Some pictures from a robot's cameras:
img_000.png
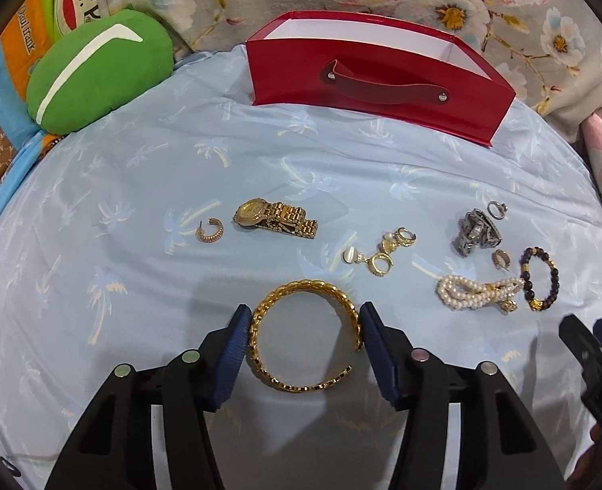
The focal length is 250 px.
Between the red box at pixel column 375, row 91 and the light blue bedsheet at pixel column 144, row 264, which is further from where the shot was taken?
red box
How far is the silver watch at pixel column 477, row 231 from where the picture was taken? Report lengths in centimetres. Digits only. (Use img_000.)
14.0
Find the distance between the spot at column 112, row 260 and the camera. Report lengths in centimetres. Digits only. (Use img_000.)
14.2
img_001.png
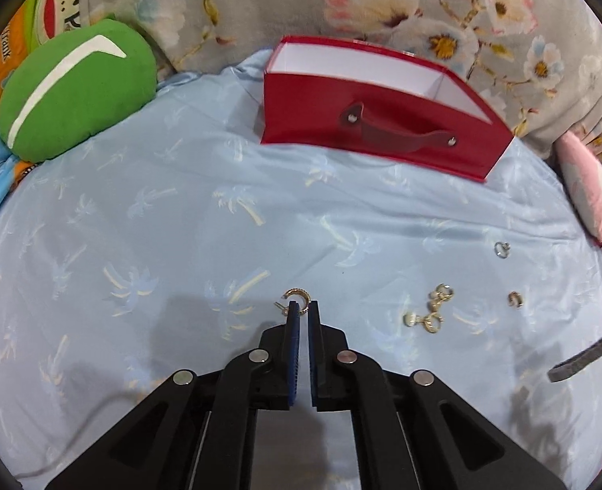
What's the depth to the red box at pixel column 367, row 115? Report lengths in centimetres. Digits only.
22.1
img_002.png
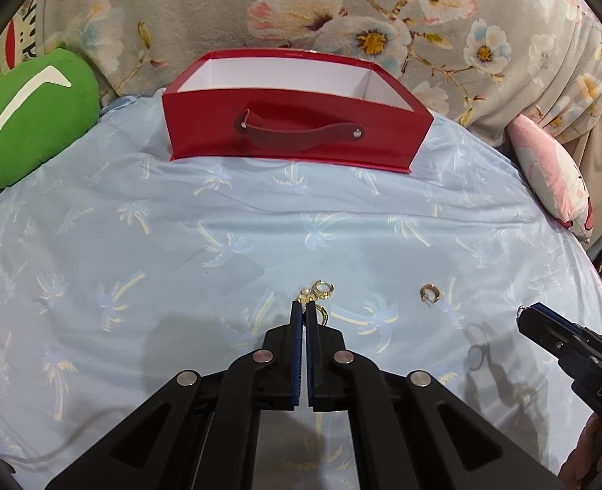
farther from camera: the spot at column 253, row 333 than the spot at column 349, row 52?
no
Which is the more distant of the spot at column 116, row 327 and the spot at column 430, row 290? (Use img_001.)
spot at column 430, row 290
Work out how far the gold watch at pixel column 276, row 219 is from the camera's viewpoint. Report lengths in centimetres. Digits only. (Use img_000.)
15.1
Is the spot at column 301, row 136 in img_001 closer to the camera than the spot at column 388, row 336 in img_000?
no
